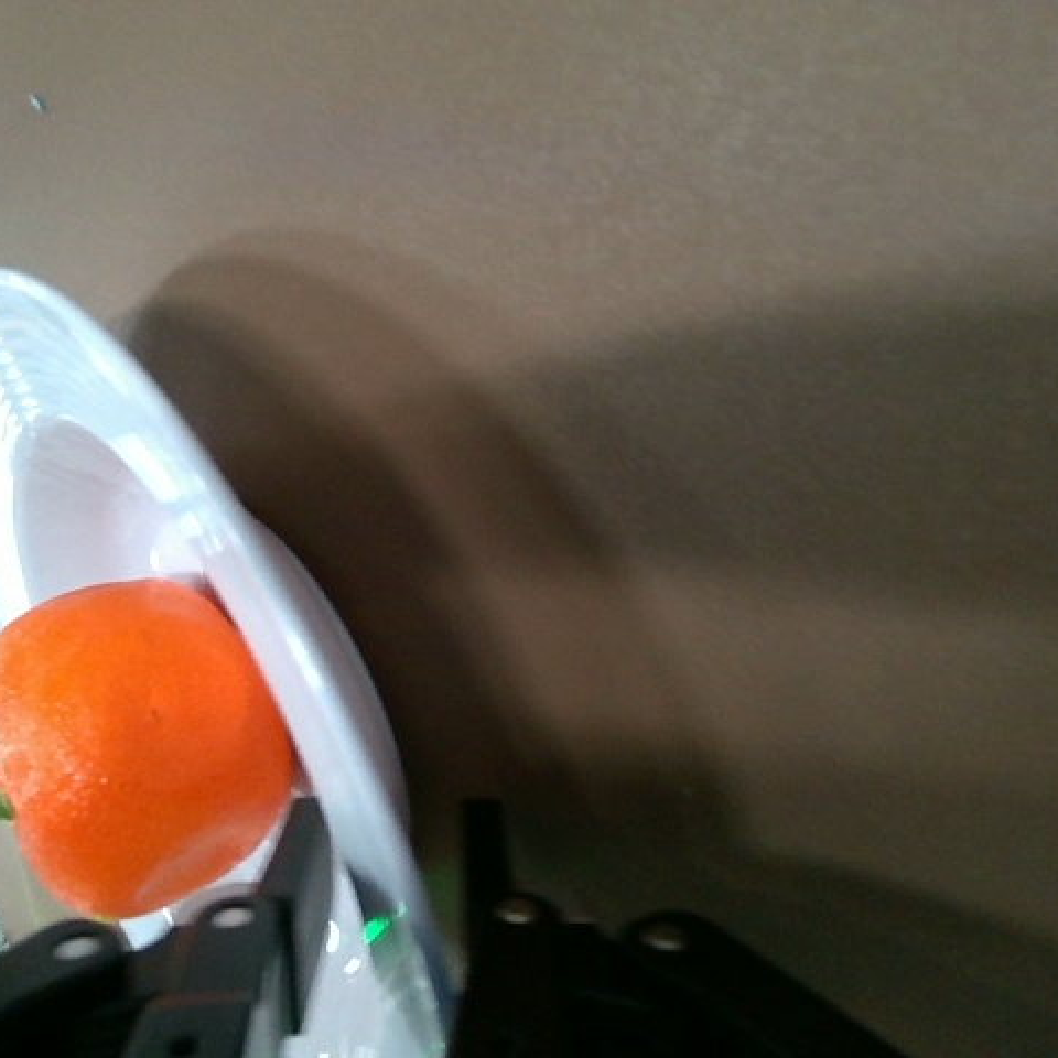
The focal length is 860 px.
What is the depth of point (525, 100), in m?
0.10
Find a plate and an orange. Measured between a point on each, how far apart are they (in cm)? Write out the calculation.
Plate: at (84, 483), depth: about 19.6 cm
Orange: at (133, 739), depth: about 14.2 cm
Offset across the image: about 5.5 cm
Depth offset = 19.6 - 14.2 = 5.4 cm
Total distance = sqrt(offset across the image^2 + depth offset^2) = sqrt(5.5^2 + 5.4^2) = 7.7 cm
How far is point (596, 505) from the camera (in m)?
0.12
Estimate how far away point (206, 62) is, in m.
0.15
